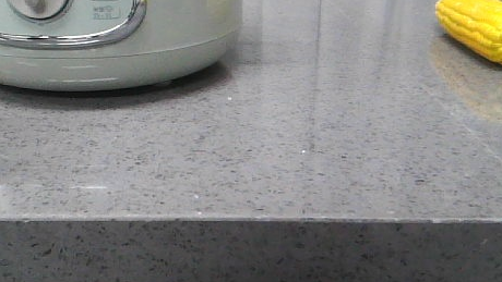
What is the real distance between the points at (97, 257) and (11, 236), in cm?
4.2
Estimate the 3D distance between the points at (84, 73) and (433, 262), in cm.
23.7
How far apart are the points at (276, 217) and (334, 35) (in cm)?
65.1
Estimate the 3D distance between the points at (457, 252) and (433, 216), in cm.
2.3
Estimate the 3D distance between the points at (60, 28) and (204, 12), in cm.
10.2
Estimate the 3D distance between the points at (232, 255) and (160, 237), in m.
0.036
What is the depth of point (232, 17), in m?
0.412
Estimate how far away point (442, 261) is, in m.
0.257
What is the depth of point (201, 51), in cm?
38.9
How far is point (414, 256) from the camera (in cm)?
25.7
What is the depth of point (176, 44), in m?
0.370
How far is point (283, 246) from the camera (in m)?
0.255
